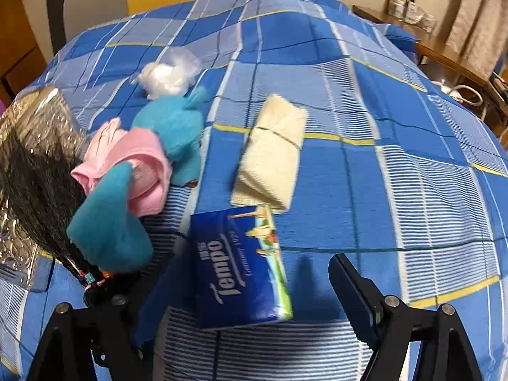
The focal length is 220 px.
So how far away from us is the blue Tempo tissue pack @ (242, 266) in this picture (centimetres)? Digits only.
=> 12.0
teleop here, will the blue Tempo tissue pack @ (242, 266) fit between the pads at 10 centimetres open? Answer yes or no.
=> Yes
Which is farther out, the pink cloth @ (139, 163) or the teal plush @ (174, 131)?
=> teal plush
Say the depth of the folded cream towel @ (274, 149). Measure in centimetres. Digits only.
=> 16.6
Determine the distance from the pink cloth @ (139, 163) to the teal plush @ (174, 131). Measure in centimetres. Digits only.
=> 4.0
